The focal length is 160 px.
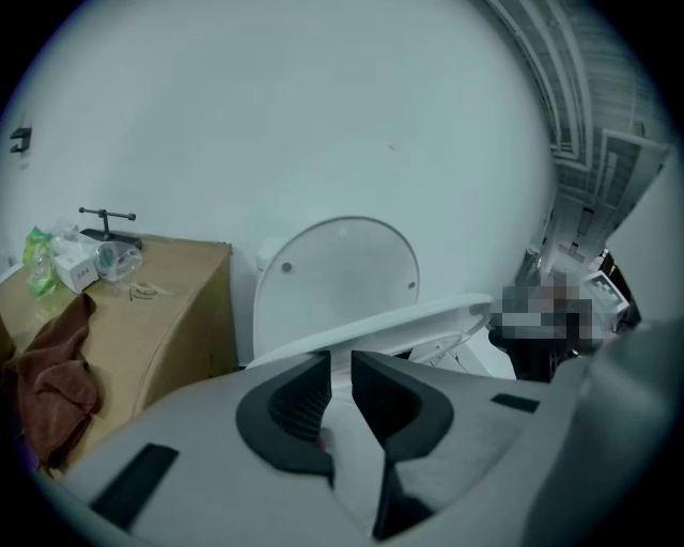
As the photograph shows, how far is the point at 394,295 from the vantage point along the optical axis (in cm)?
34.7

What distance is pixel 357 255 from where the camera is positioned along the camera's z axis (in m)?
0.281

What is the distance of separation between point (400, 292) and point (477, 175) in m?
0.730

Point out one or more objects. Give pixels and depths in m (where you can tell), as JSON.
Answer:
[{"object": "bench", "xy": [170, 310]}, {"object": "lid", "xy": [337, 278], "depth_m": 0.284}, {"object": "cloth", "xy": [58, 374]}, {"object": "seat", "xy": [429, 316]}]

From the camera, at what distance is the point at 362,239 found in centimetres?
27.4

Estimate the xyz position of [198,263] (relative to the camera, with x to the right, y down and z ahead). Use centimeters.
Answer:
(-30.7, -2.3, 28.3)

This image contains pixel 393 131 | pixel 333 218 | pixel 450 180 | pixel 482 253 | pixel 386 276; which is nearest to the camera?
pixel 333 218

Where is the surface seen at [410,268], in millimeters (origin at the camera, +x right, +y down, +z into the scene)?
(154, -12, 336)

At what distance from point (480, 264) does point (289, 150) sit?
118.9 cm

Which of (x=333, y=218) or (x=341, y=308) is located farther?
(x=341, y=308)

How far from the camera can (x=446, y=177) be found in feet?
1.663

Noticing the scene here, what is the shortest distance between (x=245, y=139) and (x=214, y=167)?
0.331ft

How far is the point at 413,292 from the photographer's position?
1.194 feet

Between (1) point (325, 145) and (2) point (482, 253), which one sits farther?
(2) point (482, 253)

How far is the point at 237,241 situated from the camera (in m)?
0.402

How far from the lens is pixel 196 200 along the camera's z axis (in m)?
0.309

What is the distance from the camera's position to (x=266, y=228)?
41.2 centimetres

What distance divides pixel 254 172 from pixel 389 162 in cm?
38.4
